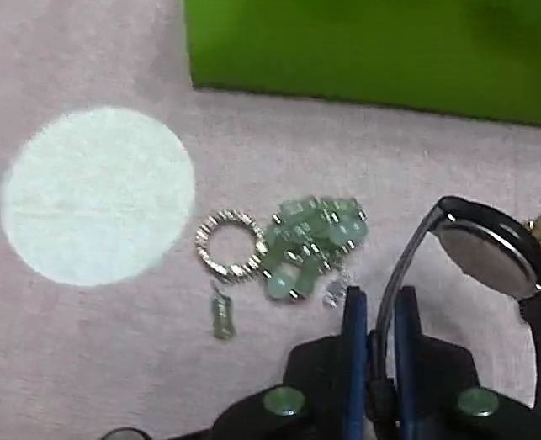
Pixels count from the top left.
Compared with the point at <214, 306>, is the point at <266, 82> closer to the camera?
No.

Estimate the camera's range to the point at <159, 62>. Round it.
8 in.

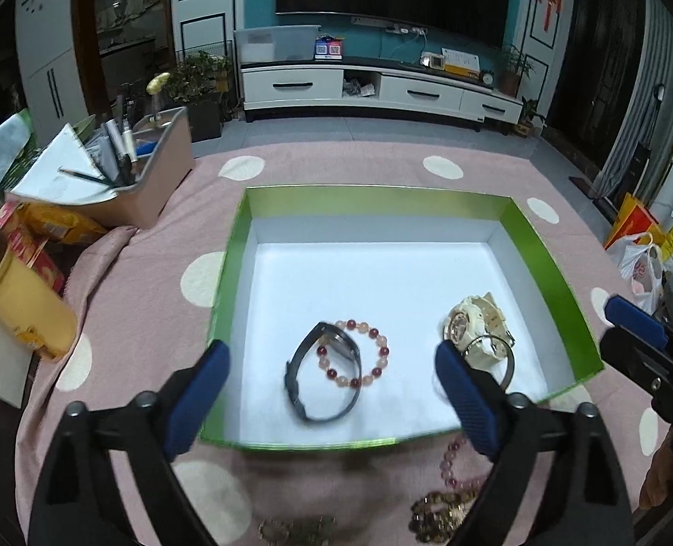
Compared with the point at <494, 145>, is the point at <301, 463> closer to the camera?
Yes.

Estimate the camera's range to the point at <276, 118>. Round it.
62 in.

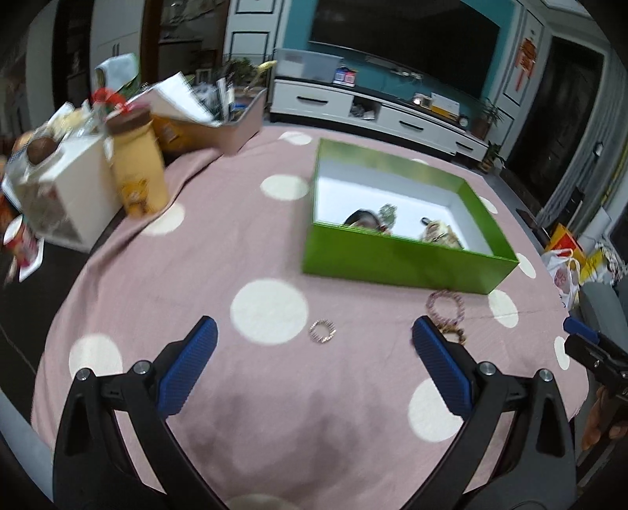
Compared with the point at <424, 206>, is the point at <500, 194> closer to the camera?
No.

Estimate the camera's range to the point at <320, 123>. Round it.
69 in.

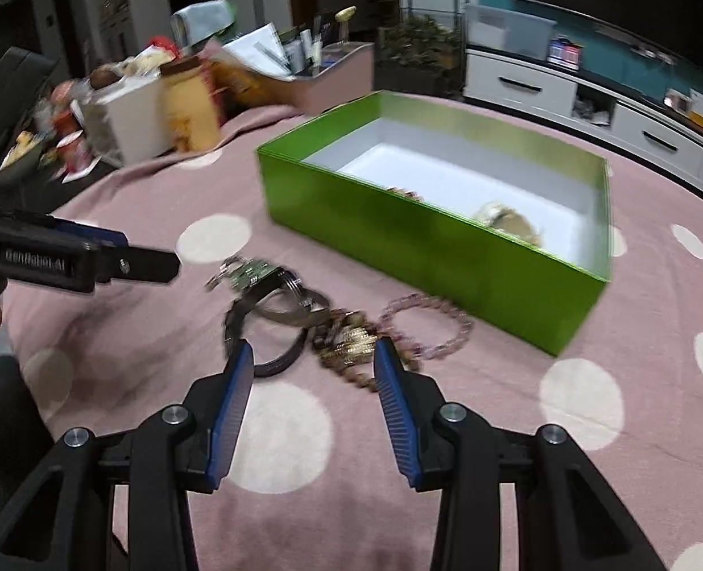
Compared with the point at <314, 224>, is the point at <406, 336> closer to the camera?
Yes.

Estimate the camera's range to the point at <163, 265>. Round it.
7 in.

